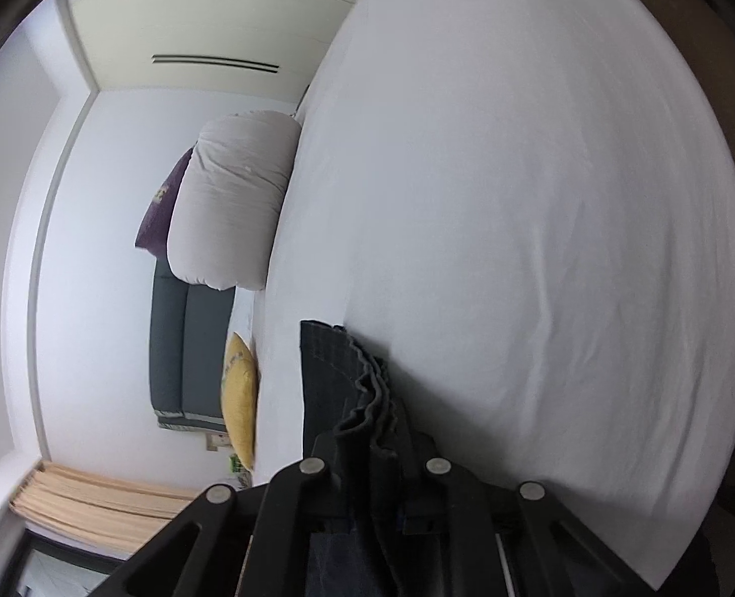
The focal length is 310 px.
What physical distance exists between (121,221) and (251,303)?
1493 millimetres

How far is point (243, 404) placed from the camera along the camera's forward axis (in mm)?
1057

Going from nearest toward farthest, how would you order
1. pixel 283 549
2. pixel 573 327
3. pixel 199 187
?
1. pixel 283 549
2. pixel 573 327
3. pixel 199 187

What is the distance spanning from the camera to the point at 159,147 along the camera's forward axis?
6.567ft

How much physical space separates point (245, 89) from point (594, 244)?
3.193 meters

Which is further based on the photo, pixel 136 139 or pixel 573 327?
pixel 136 139

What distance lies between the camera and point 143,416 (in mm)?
1852

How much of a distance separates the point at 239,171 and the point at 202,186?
14.2 cm

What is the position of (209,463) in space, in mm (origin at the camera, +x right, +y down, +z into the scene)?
(-1306, 1311, 2029)

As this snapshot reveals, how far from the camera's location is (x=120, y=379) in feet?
5.906

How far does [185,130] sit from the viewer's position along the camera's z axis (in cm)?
209.1

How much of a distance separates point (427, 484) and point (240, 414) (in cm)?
117.5

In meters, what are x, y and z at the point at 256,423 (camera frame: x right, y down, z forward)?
(-0.440, 0.483, 1.091)

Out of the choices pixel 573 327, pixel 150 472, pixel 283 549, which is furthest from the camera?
pixel 150 472

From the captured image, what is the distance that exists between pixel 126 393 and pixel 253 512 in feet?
8.669

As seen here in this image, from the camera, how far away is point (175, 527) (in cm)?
4.7

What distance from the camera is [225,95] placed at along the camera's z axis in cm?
223.1

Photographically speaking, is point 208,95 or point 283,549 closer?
point 283,549

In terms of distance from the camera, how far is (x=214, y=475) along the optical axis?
203.1 cm

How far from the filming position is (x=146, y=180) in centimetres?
195.6

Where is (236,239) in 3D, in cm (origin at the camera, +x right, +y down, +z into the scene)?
(-44.8, -20.8, 98.9)

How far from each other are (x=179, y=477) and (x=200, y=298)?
1.519 metres

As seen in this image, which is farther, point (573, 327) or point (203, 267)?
point (203, 267)
